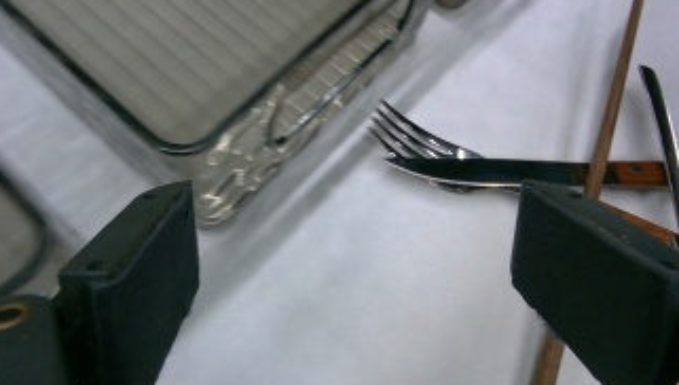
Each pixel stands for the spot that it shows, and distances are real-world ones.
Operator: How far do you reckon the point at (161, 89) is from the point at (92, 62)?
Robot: Around 3.6 centimetres.
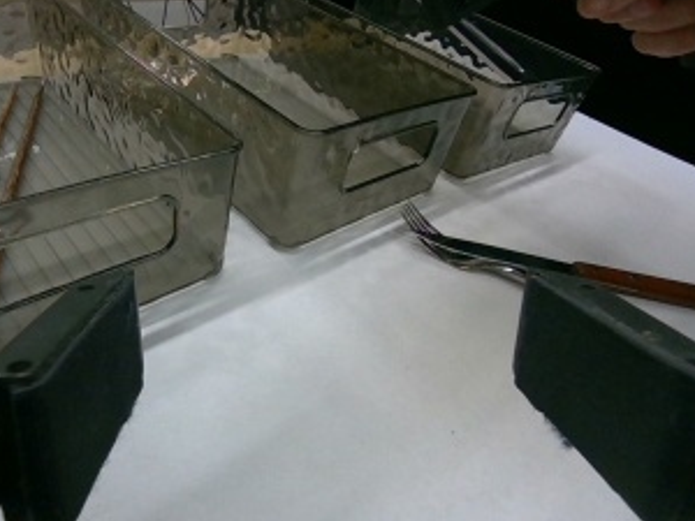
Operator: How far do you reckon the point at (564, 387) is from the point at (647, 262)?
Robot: Around 32.9 centimetres.
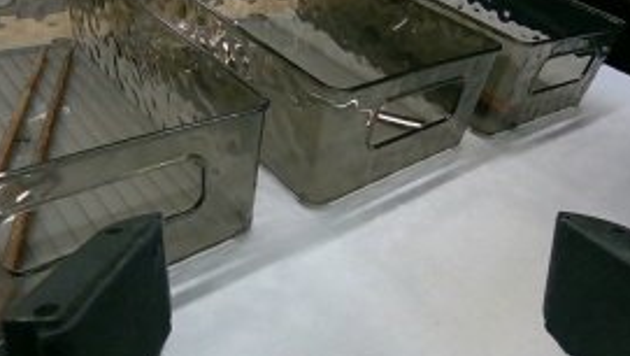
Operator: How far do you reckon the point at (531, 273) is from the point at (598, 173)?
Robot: Around 14.7 centimetres.
